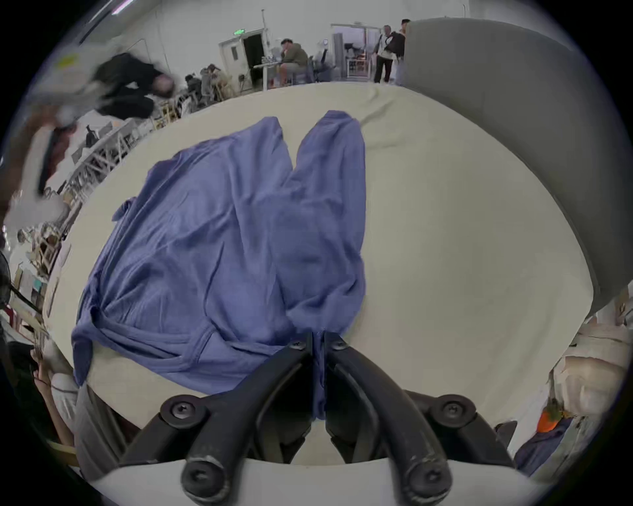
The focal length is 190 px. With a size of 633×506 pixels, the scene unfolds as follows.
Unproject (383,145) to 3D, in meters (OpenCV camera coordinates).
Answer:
(0.119, -0.189, 0.281)

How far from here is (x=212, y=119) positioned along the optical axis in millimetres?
547

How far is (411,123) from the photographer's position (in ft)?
1.168

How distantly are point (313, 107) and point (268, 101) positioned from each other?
29.3 cm

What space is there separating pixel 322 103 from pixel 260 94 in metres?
0.607

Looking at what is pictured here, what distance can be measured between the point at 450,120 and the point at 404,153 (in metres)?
0.426

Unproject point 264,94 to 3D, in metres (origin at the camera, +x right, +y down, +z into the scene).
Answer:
(-0.274, -0.836, 0.728)

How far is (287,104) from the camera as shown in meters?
0.502

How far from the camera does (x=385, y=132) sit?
31.4 centimetres

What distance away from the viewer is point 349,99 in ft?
1.621

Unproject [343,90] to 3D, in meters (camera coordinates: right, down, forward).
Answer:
(0.121, -0.731, 0.624)

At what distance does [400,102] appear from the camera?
493 mm

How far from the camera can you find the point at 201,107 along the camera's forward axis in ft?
9.601

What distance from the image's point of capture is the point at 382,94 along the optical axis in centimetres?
57.7

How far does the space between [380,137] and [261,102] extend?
23.40 inches

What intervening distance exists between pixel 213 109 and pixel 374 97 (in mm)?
821

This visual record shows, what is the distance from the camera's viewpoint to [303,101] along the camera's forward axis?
0.511 meters
